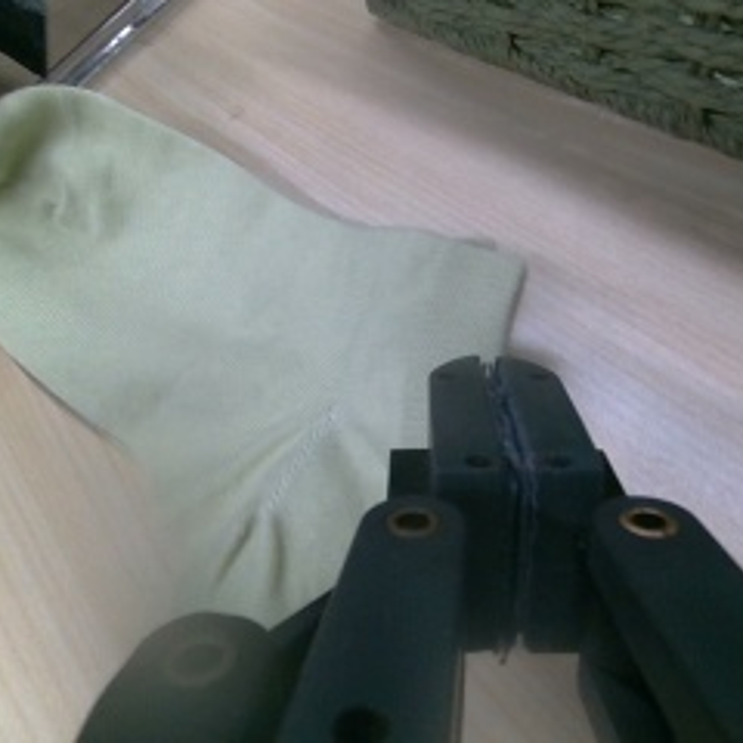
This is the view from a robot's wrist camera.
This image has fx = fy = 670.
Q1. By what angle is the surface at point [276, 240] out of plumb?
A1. 86 deg

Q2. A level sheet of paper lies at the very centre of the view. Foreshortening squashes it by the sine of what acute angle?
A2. 55 deg

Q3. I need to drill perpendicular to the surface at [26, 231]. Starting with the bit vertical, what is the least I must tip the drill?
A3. 25 deg

